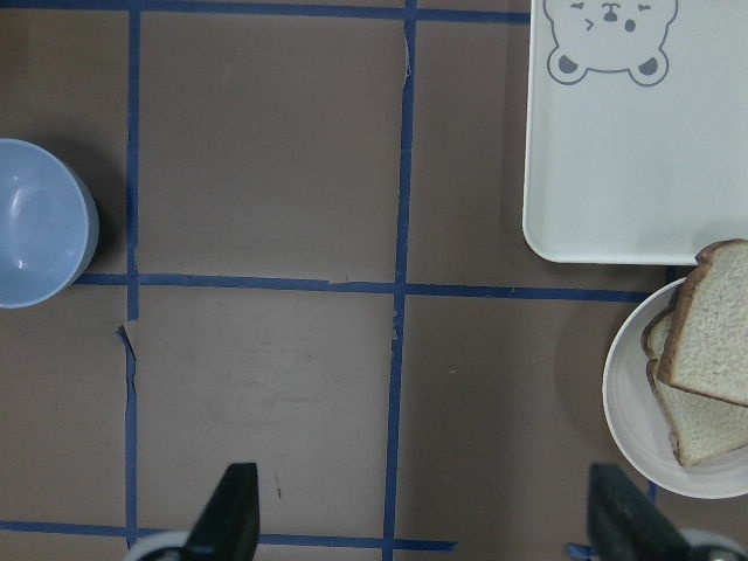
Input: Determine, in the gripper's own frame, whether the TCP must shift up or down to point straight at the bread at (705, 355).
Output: Down
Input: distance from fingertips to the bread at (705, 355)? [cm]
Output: About 38.0 cm
